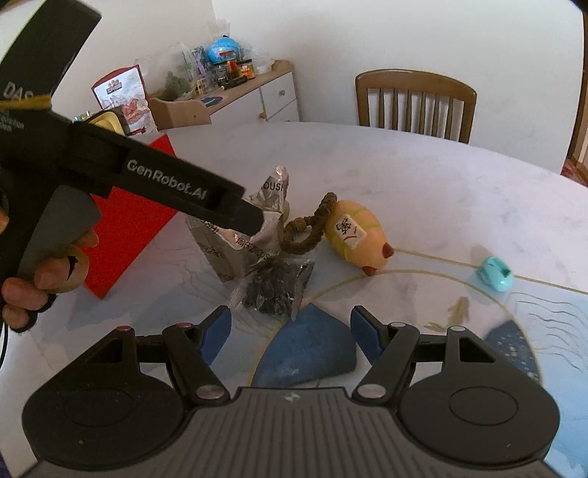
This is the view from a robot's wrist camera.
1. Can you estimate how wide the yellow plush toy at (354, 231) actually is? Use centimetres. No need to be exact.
~4cm
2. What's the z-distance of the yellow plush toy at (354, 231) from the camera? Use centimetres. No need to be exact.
~23cm
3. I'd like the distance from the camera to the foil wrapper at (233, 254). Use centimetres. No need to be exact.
~22cm
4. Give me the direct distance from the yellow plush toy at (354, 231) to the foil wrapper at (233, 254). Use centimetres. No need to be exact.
~10cm
